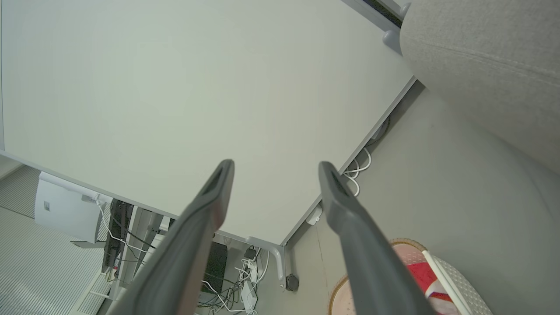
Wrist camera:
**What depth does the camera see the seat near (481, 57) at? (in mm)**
The seat near (481, 57) sits about 212 millimetres away.

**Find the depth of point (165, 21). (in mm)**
562 millimetres from the camera.

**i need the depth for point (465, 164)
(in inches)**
Estimated at 19.6 inches.

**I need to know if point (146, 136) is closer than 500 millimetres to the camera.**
No

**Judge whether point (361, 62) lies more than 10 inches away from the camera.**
Yes

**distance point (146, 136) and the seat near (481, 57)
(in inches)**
33.1 inches

